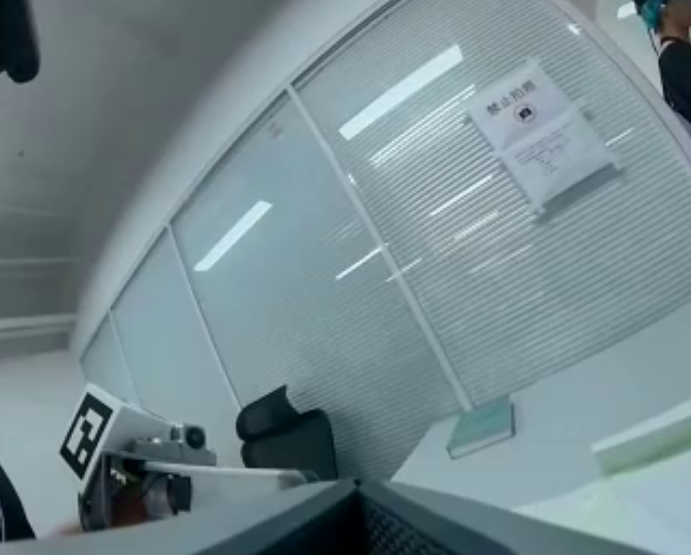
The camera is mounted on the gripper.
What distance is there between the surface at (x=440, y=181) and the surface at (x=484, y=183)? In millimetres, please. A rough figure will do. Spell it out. One hundred fifty-seven millimetres.
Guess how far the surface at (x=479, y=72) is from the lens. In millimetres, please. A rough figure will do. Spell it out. One thousand one hundred five millimetres.
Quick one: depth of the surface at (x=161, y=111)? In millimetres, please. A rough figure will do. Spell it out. Two thousand twenty-five millimetres.
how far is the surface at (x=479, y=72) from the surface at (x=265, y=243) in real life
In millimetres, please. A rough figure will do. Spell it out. One thousand one hundred sixty-five millimetres.
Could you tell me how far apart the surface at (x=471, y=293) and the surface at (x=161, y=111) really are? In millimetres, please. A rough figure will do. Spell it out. Two thousand two hundred sixty-five millimetres.
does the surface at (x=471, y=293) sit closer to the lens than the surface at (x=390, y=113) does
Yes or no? Yes.
